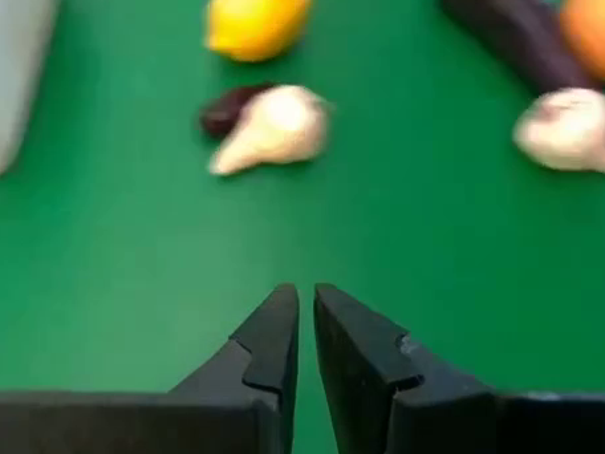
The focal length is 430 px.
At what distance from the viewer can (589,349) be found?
0.823ft

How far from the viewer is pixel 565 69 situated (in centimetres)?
28.0

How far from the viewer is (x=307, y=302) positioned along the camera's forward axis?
23.8cm

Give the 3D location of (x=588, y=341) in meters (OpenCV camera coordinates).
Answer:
(0.159, 0.064, 0.252)

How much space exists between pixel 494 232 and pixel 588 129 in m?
0.07

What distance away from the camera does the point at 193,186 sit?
252mm

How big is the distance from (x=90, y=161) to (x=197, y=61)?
9.7 centimetres

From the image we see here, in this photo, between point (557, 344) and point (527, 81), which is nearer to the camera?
point (557, 344)

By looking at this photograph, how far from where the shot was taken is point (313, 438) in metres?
0.21

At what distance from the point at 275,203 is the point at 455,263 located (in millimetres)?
111

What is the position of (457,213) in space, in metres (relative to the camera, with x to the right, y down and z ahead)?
(0.093, -0.008, 0.270)

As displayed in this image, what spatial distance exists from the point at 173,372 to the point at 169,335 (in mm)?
19

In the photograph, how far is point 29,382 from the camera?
0.665ft

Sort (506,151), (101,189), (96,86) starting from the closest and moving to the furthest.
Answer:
(101,189), (96,86), (506,151)

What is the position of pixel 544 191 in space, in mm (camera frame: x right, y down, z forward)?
(152, -22, 284)

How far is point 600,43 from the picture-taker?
27.3 cm

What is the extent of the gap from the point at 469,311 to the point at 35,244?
9.67 inches

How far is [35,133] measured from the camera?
0.818 feet

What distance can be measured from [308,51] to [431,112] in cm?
9.3

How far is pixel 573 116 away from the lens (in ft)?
0.83

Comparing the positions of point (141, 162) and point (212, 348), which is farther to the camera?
point (141, 162)

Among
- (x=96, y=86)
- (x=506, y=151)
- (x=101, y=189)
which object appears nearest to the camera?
(x=101, y=189)

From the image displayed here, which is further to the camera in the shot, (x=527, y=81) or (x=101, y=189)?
(x=527, y=81)
